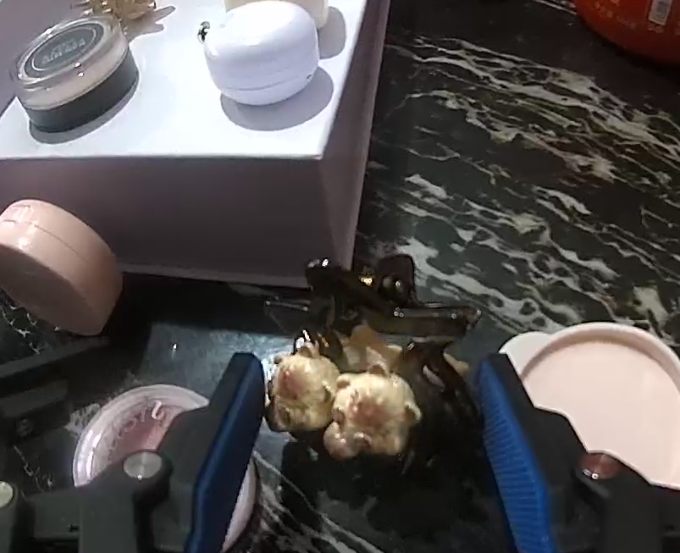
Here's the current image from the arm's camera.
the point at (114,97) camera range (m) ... 0.233
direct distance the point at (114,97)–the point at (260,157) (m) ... 0.153
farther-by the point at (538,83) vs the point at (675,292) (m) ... 0.065
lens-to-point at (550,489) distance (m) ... 0.071
